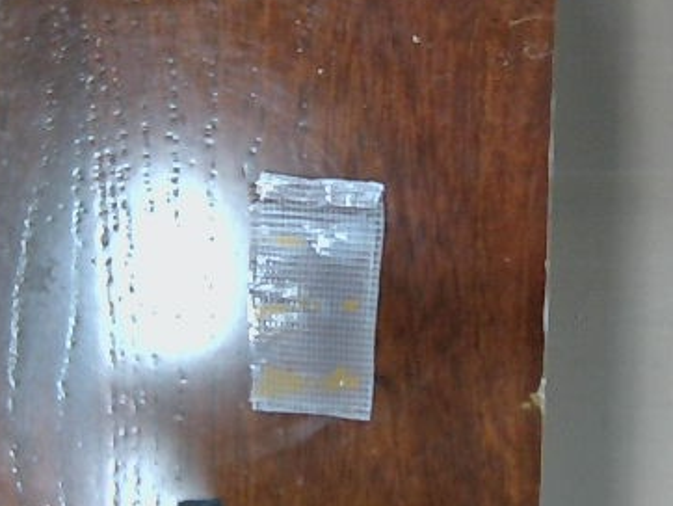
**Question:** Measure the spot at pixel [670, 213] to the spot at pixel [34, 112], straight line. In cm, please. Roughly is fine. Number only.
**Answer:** 30

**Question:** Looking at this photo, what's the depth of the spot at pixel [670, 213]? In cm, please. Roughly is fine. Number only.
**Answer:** 40

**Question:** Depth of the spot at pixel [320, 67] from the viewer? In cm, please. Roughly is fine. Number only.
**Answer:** 20

